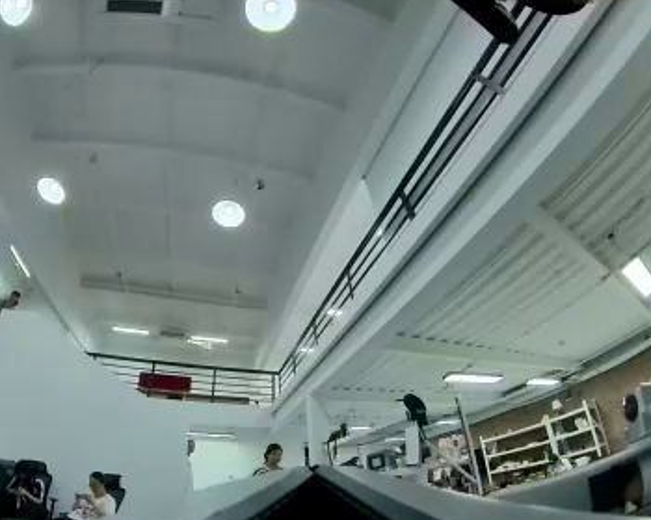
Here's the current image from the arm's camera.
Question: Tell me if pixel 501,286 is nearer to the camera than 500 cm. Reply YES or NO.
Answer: YES

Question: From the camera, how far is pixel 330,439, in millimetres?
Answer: 2888 mm

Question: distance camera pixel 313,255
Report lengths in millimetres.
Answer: 5295 mm

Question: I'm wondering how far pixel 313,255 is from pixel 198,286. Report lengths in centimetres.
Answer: 375.7 cm

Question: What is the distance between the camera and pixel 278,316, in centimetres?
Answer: 679.1 cm

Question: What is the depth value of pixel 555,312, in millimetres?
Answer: 2950 mm

